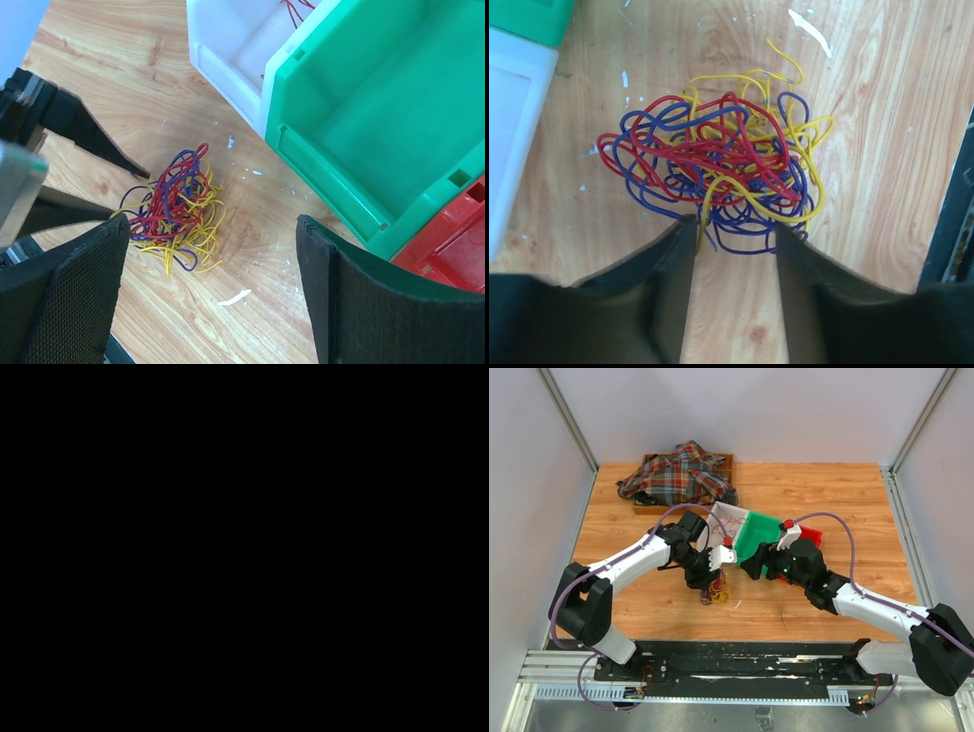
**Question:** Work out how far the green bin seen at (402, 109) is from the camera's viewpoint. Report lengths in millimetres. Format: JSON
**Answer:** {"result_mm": 248}

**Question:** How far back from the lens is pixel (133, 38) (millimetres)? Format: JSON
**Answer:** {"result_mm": 427}

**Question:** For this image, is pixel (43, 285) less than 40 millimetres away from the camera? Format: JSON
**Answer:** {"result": false}

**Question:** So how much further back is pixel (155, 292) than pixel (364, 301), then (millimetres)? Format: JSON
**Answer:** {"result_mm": 248}

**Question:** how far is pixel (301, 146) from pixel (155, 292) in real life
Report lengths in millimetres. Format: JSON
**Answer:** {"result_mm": 201}

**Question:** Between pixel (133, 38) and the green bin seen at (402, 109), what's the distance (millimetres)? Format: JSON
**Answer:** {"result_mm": 337}

